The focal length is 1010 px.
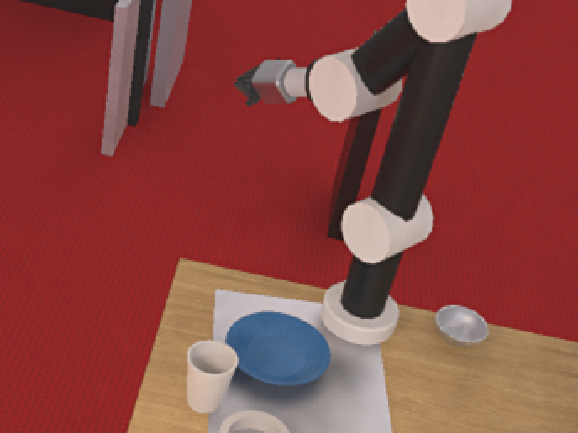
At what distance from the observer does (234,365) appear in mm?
1374

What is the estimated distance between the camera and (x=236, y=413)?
138.4 cm

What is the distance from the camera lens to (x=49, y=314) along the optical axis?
107.10 inches

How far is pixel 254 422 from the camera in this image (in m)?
1.392
